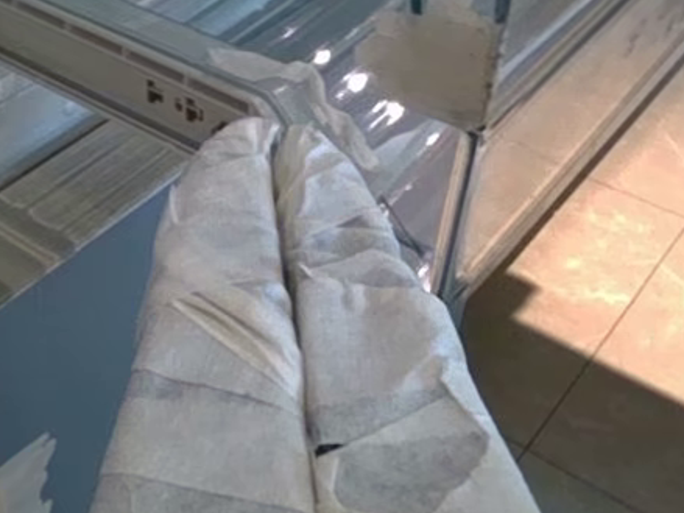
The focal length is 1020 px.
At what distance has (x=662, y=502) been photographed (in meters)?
1.37

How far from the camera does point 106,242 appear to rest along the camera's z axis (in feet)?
1.49

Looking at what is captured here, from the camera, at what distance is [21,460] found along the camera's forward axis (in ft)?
1.56

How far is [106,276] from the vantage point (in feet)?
1.52

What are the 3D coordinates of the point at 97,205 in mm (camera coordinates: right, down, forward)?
(-113, -23, 457)

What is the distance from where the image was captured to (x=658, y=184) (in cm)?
181.3

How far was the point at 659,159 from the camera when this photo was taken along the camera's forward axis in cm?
186.0

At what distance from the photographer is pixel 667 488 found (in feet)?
4.55

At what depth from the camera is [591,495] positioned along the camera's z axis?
136.7cm

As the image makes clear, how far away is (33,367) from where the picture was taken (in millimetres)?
446

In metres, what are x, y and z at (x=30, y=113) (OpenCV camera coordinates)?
(-0.148, -0.068, 0.464)
